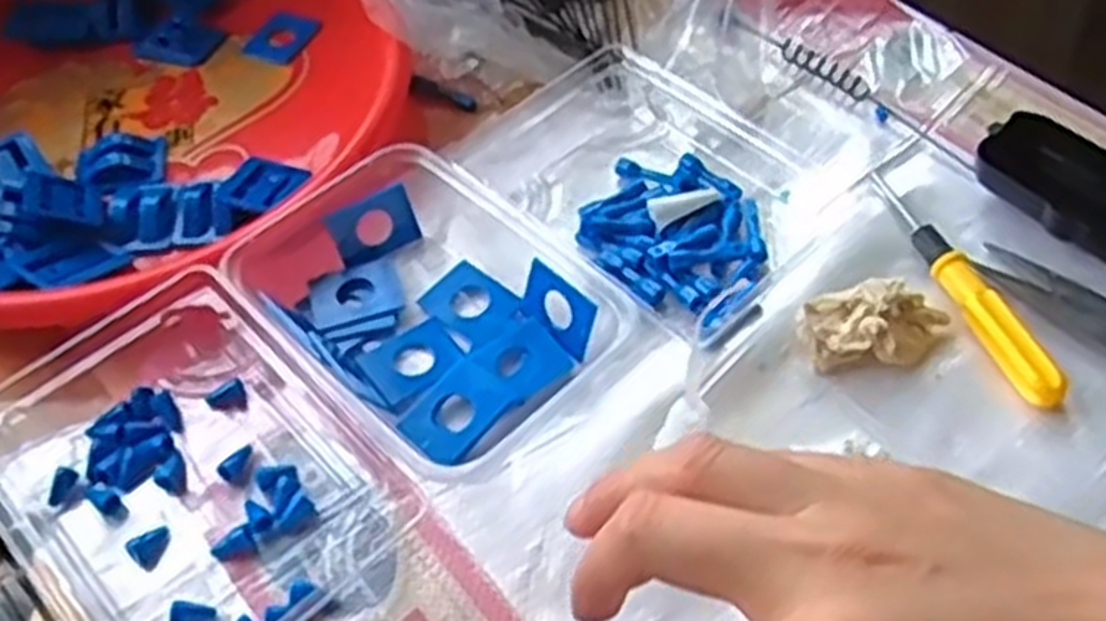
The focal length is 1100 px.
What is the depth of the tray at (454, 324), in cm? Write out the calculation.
Edges: (317, 193), (545, 407)
Physical size across the view ≈ 14.0 cm
Apparent size = √((545 − 317)² + (407 − 193)²) = 313 px
Depth = focal length × physical size / apparent size = 1100 × 14.0 / 313 = 49.2 cm
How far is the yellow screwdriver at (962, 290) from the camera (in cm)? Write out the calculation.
Edges: (874, 173), (1060, 408)
Physical size across the view ≈ 13.6 cm
Apparent size = √((1060 − 874)² + (408 − 173)²) = 300 px
Depth = focal length × physical size / apparent size = 1100 × 13.6 / 300 = 49.9 cm
